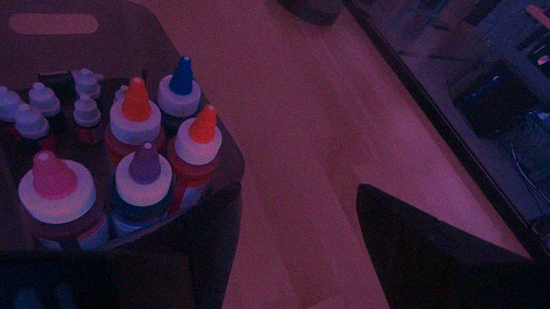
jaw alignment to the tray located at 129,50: Left 14.9cm, up 5.6cm.
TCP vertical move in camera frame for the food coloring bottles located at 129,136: Up.
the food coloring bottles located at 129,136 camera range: 15.1cm.
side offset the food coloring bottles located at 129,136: Left 8.9cm.
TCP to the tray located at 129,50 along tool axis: 18.8cm.
